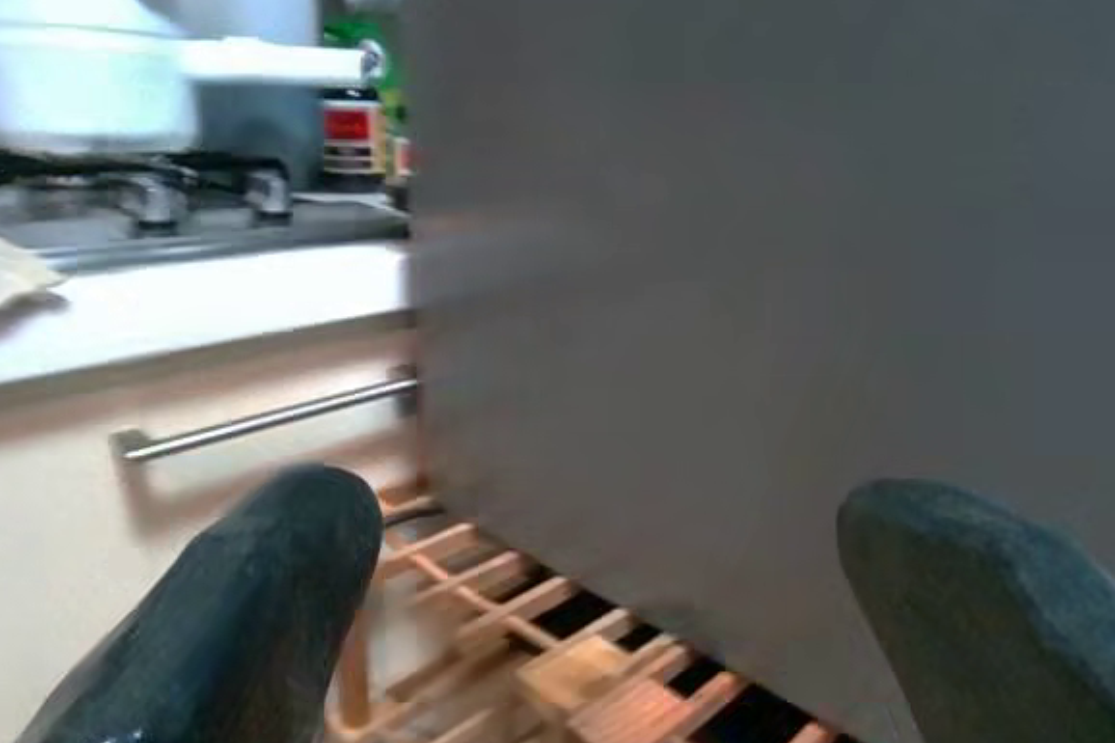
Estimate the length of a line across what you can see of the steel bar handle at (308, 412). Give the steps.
Actual size ~ 19.2 cm
Edge pixels: (115, 450), (416, 391)
Size in pixels = sqrt((416 - 115)**2 + (450 - 391)**2) = 307 px
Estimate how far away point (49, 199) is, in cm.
63.2
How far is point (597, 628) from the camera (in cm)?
44.6
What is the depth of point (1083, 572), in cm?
6.9
